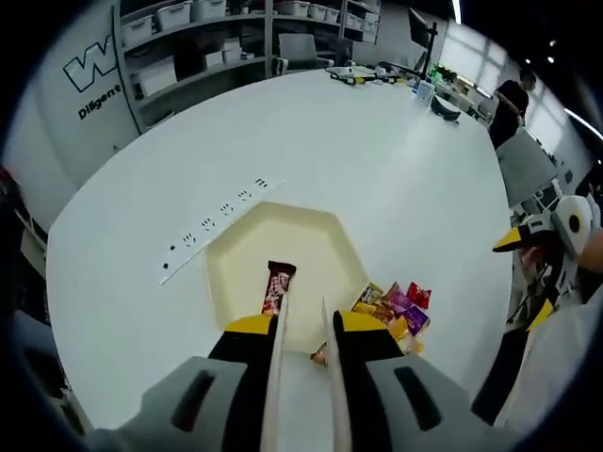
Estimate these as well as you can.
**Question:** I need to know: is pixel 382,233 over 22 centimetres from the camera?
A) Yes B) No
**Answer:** A) Yes

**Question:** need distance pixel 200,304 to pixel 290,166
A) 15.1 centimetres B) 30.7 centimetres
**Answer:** B) 30.7 centimetres

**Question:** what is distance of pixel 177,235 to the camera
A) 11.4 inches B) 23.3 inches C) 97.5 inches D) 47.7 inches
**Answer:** A) 11.4 inches

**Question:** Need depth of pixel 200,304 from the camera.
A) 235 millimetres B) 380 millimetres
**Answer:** A) 235 millimetres

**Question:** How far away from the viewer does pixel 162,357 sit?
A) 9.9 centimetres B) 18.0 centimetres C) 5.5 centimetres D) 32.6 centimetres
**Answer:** B) 18.0 centimetres

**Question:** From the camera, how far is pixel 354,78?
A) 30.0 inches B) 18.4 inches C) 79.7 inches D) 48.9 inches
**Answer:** A) 30.0 inches

